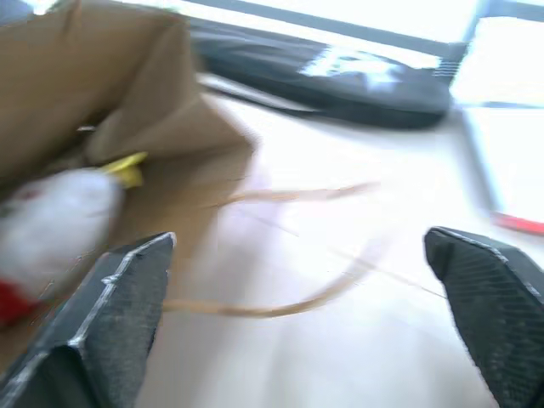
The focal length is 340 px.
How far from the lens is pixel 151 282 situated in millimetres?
81

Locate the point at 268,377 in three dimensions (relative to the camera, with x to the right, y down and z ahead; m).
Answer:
(0.001, 0.092, 0.176)

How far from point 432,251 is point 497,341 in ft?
0.104

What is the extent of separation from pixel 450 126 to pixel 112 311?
456 mm

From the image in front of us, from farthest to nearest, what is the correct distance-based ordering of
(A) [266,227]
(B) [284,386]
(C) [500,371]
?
1. (A) [266,227]
2. (B) [284,386]
3. (C) [500,371]

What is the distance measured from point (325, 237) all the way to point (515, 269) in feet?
0.632

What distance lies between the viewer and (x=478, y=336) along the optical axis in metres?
0.076

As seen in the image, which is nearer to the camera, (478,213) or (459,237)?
(459,237)

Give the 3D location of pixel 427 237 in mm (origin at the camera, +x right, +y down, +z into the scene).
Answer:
(48, 10, 100)

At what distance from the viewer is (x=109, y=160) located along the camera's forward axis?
0.228m

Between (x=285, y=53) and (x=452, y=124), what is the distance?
244 mm

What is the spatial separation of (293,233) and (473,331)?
0.605ft

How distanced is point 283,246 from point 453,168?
0.718 feet

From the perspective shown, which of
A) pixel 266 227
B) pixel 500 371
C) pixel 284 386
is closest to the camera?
pixel 500 371

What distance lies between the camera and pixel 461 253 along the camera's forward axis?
3.31 inches

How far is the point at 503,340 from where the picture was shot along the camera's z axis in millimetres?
67

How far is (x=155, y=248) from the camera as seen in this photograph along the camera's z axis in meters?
0.086

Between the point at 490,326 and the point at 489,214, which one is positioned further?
the point at 489,214

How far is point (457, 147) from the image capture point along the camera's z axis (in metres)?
0.383

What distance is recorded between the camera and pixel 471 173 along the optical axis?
0.342 meters

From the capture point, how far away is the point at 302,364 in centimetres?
18.2

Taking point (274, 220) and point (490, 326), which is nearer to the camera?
point (490, 326)

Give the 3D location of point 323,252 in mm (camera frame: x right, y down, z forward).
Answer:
(41, 36, 246)
